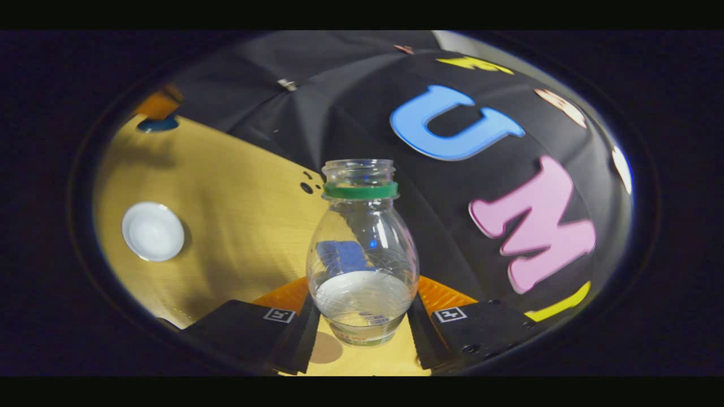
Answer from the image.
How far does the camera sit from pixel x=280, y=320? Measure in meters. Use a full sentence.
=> In camera coordinates, pixel x=280, y=320 has a depth of 0.065 meters.
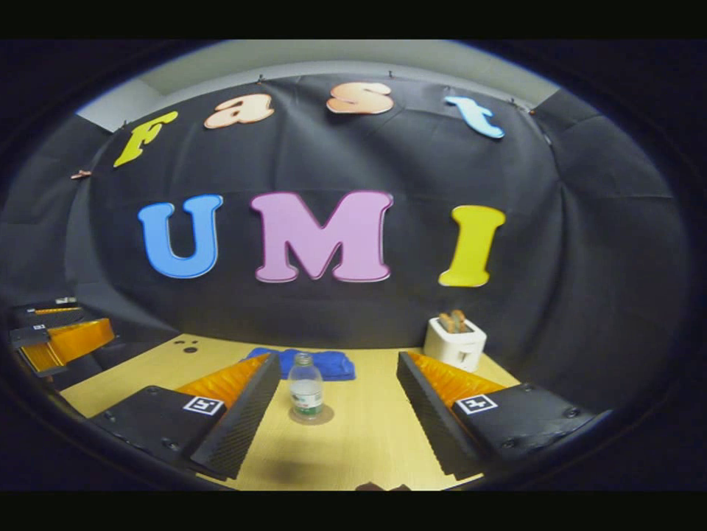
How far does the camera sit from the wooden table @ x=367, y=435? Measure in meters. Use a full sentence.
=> In camera coordinates, the wooden table @ x=367, y=435 has a depth of 0.358 meters.
